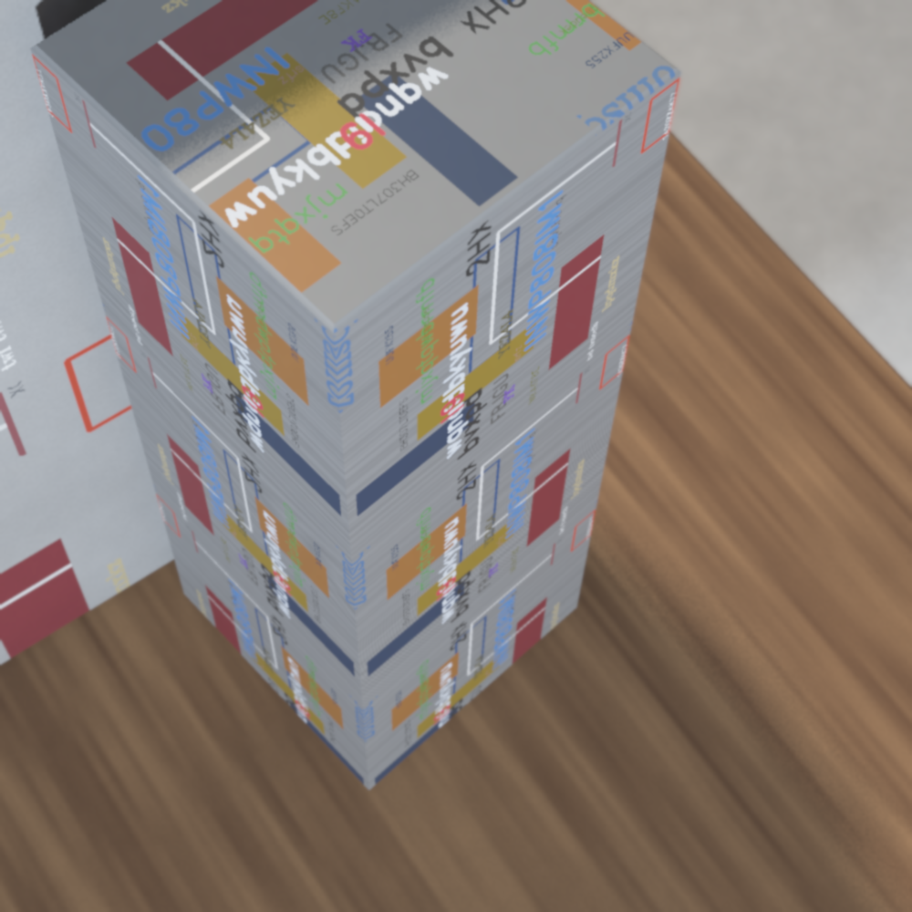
Prompt: From where this photo was taken, how far away is the box near (367, 318)?
[a] 466 mm
[b] 252 mm
[c] 860 mm
Response: b

Prompt: So which is further, point (265, 569) or point (271, 232)?
[a] point (271, 232)
[b] point (265, 569)
Response: b

Prompt: Estimate the distance between the camera and point (116, 577).
[a] 943 mm
[b] 444 mm
Response: b

Prompt: what depth is point (516, 480) at
[a] 348 mm
[b] 183 mm
Response: a

Prompt: How far apart are the box near (367, 318) and point (253, 431) in real space, point to point?
[a] 35 mm
[b] 64 mm
[c] 19 mm
Response: b

Prompt: How far off is point (187, 618) from whoever took this picture?
[a] 449 mm
[b] 263 mm
Response: a

